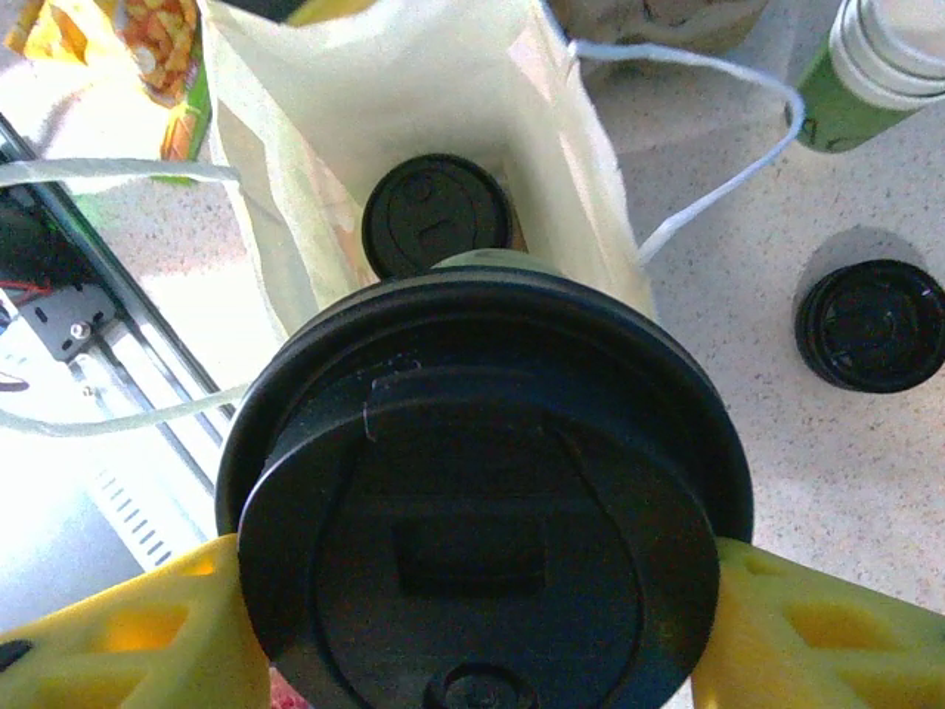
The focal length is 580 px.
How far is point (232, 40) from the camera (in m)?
0.209
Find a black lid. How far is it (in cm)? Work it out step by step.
Location: (437, 207)
Opposite edges: (362, 233), (500, 190)
Apparent size = √((500 − 362)² + (233 − 190)²) = 145 px
True size ≈ 8.2 cm
Distance from the camera = focal length × true size ÷ apparent size = 580 × 8.2 ÷ 145 = 32.8 cm
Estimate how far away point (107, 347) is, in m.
0.477
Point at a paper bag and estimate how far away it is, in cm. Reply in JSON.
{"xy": [327, 104], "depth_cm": 25.9}
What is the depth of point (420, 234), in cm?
32.6
